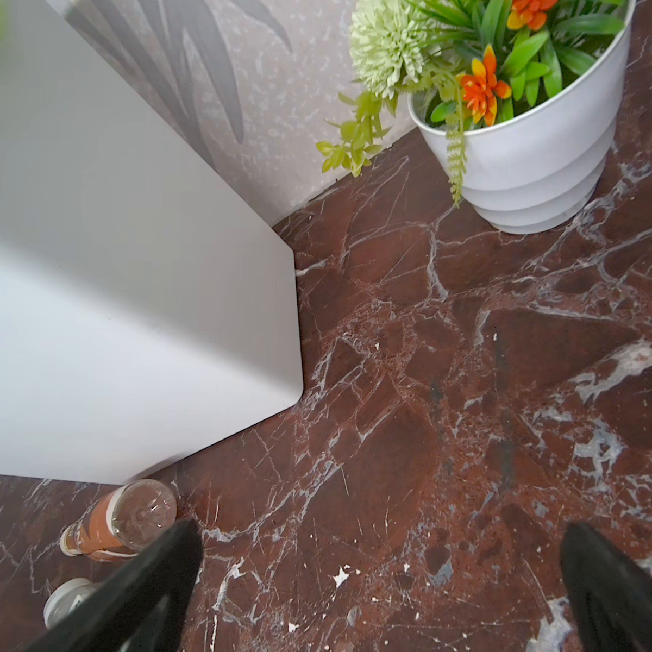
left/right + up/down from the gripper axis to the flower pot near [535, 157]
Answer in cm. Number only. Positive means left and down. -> (-9.6, -7.5)
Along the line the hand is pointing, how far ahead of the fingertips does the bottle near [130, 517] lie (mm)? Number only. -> 158
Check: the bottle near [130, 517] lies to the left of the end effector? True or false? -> True
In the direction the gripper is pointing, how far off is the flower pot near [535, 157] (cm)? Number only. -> 17.0
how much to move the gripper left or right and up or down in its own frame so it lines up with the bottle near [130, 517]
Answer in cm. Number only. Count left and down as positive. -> (21.1, 19.5)
